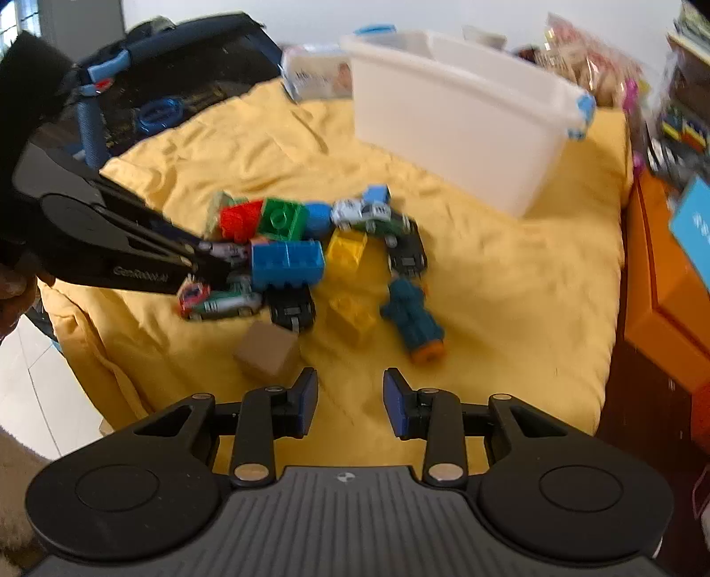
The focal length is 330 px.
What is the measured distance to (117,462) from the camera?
4.9 centimetres

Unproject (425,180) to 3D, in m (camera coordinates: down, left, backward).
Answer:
(-0.132, -0.082, -0.349)

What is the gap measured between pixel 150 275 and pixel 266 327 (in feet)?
0.259

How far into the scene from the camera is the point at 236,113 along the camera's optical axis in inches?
17.24

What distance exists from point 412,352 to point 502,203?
0.208 metres

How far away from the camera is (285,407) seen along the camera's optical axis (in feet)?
0.311

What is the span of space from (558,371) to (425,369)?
106mm

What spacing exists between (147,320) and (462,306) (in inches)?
9.57

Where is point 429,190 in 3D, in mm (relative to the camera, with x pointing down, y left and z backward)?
(-110, -79, -321)

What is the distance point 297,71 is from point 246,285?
1.300 ft

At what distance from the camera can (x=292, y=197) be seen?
31.8cm

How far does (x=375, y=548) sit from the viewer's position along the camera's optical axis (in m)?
0.039

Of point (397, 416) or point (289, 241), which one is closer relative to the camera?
point (397, 416)

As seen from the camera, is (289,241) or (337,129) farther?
(337,129)

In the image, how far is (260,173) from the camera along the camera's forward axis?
0.339 meters

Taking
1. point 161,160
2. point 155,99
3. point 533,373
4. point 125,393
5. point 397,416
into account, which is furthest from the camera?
point 155,99

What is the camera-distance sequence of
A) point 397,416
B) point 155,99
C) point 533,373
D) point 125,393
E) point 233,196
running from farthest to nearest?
point 155,99, point 233,196, point 533,373, point 125,393, point 397,416

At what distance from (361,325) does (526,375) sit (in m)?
0.124

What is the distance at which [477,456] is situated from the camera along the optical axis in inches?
6.69

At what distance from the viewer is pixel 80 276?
9.9 centimetres

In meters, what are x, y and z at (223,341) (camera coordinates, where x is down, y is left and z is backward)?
(0.030, 0.090, -0.218)

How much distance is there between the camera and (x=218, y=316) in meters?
0.227

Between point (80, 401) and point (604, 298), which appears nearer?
point (80, 401)
